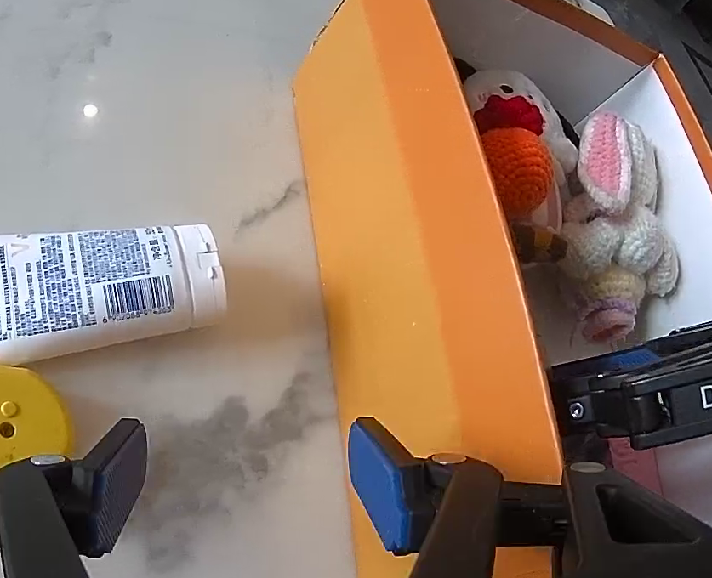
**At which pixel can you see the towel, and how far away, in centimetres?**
can't see any towel

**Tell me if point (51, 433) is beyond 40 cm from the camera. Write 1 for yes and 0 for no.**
0

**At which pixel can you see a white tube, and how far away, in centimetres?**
(80, 292), 21.4 cm

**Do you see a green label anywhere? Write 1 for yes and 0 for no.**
0

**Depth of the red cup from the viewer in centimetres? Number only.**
not found

